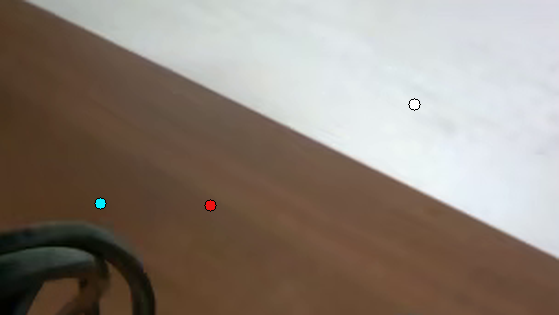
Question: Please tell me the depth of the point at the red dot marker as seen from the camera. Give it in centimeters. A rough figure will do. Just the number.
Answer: 63

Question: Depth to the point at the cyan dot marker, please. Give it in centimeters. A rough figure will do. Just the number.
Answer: 60

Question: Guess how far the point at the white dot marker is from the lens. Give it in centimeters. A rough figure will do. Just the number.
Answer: 63

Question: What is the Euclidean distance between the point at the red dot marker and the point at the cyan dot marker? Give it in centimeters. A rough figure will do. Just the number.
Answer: 11

